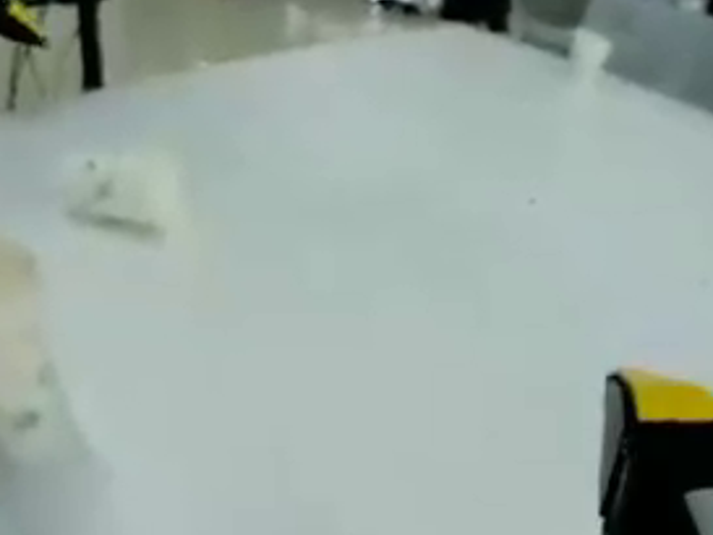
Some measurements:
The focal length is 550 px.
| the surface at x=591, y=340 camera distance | 39.0 cm |
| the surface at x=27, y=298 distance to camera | 21.1 cm |
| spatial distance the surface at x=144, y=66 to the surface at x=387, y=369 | 321.8 cm |
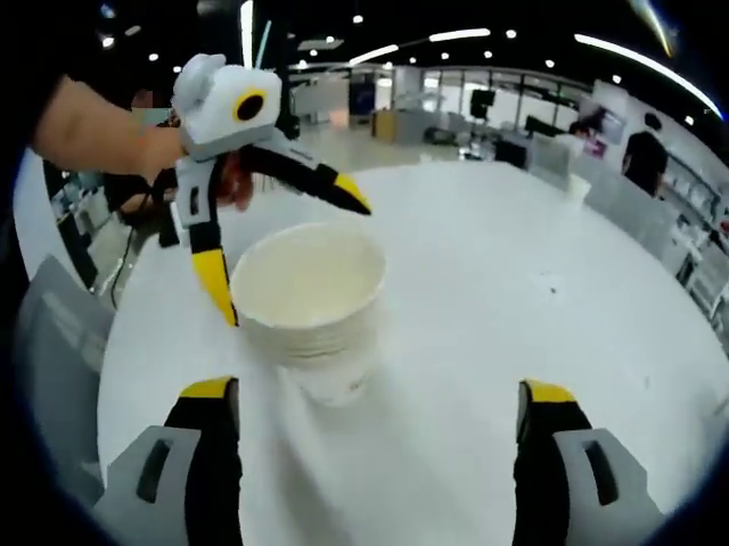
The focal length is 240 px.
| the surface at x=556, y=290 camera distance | 27.7 cm |
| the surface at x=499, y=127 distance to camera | 421.9 cm |
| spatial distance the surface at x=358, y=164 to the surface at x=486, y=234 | 349.3 cm |
